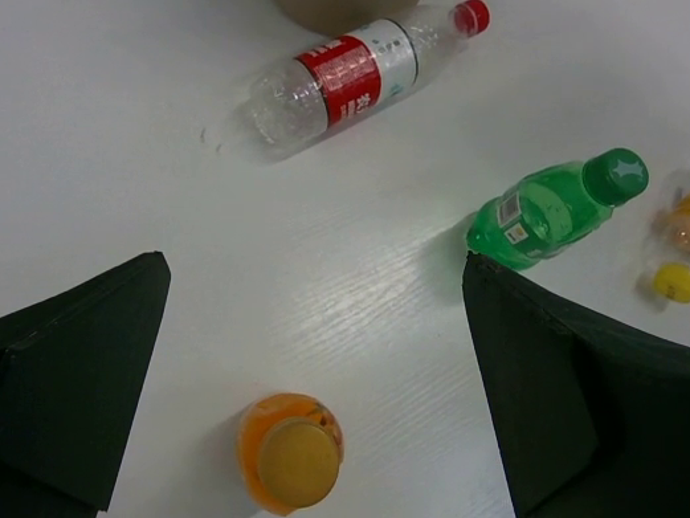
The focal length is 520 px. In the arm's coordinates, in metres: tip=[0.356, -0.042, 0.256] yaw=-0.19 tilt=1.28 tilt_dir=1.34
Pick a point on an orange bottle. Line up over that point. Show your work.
Orange bottle: at (289, 436)
Where the gripper would land: (279, 363)
Gap right in the image ~ 0.002 m
Gap up in the image ~ -0.046 m
Image right, in the arm's axes = (cos(yaw), sin(yaw)) = (cos(-0.19), sin(-0.19)) = (0.982, -0.189)
Image up, in the arm's axes = (-sin(yaw), cos(yaw)) = (0.189, 0.982)
Move = gap right * image right + gap up * image up = 0.002 * (0.982, -0.189) + (-0.046) * (0.189, 0.982) = (-0.007, -0.046) m
Goal = tip + move = (0.356, -0.042) + (-0.007, -0.046) = (0.349, -0.088) m
Distance to move = sqrt((-0.007)**2 + (-0.046)**2) = 0.047 m
Lined up already (within 0.02 m)? 0.047 >= 0.02, so no
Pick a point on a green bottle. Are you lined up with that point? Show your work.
Green bottle: at (562, 202)
Where the gripper would land: (279, 363)
Gap right in the image ~ 0.168 m
Gap up in the image ~ 0.084 m
Image right, in the arm's axes = (cos(yaw), sin(yaw)) = (cos(-0.19), sin(-0.19)) = (0.982, -0.189)
Image up, in the arm's axes = (-sin(yaw), cos(yaw)) = (0.189, 0.982)
Move = gap right * image right + gap up * image up = 0.168 * (0.982, -0.189) + 0.084 * (0.189, 0.982) = (0.181, 0.051) m
Goal = tip + move = (0.356, -0.042) + (0.181, 0.051) = (0.537, 0.009) m
Distance to move = sqrt(0.181**2 + 0.051**2) = 0.188 m
Lined up (within 0.02 m)? 0.188 >= 0.02, so no
